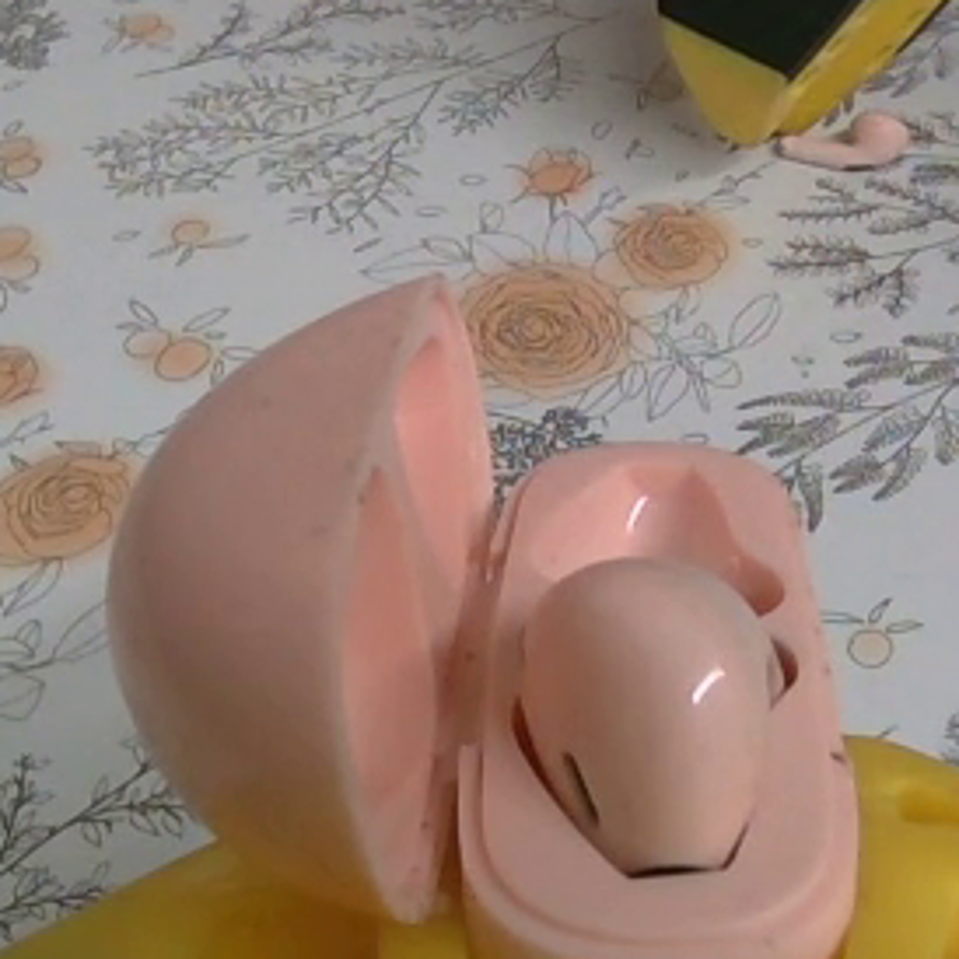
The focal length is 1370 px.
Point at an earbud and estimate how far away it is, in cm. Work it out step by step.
Position in the image: (652, 666)
Edges: (651, 561), (651, 873)
Apparent size = 873 - 561 = 312 px
Physical size ≈ 1.5 cm
Depth = focal length × physical size / apparent size = 1370 × 1.5 / 312 = 6.6 cm
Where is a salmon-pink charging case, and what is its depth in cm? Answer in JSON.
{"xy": [323, 582], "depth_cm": 6.3}
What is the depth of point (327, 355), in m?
0.082
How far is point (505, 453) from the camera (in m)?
0.282
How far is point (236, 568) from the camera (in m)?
0.065
